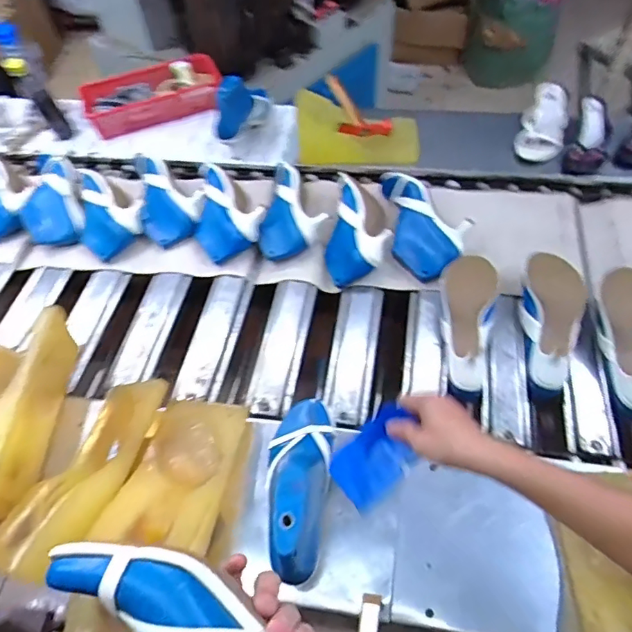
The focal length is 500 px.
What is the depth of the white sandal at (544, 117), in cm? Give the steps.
Endpoints: (556, 84), (532, 164)
Physical span ~ 18.8 cm
Span in pixels = sqrt((556 - 532)**2 + (164 - 84)**2) = 84 px
Depth = focal length * physical span / span in pixels = 500 * 18.8 / 84 = 111.9 cm
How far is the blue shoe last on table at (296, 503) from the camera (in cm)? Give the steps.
Endpoints: (304, 400), (288, 584)
Physical span ~ 25.4 cm
Span in pixels = sqrt((304 - 288)**2 + (584 - 400)**2) = 185 px
Depth = focal length * physical span / span in pixels = 500 * 25.4 / 185 = 68.6 cm
